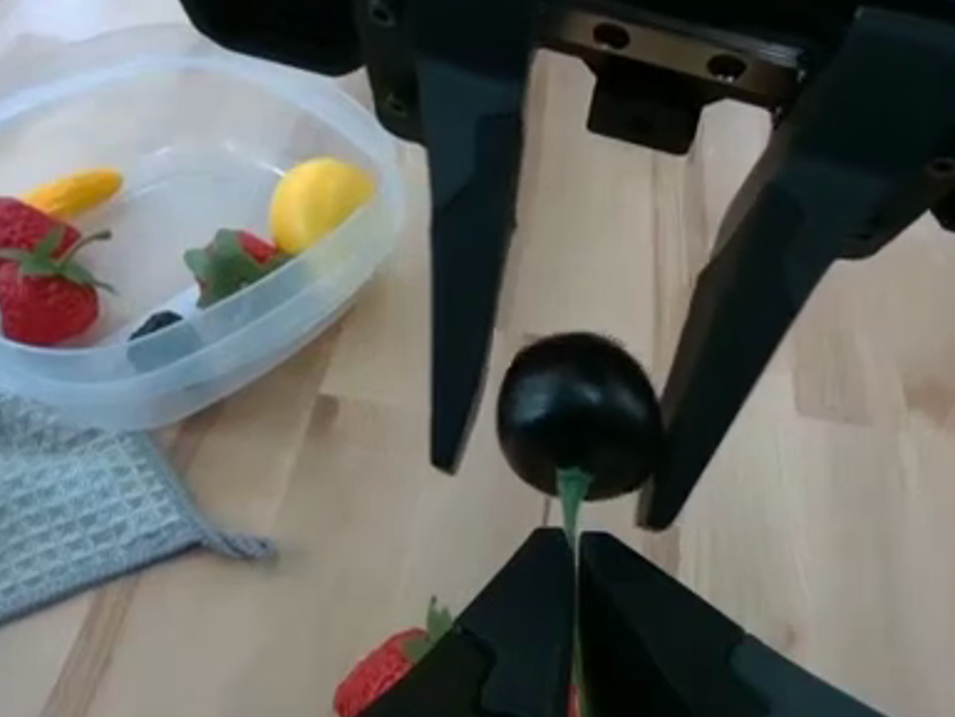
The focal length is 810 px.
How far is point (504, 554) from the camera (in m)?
0.273
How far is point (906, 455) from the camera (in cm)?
31.1
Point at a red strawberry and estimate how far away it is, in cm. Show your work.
Location: (231, 264)
Opposite edges: (196, 279), (265, 241)
Size in pixels = √((265 − 196)² + (279 − 241)²) = 79 px
Physical size ≈ 3.0 cm
Distance from the camera = focal length × physical size / size in pixels = 810 × 3.0 / 79 = 30.8 cm
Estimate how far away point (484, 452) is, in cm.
29.6
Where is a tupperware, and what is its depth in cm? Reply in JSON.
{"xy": [137, 102], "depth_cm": 36.7}
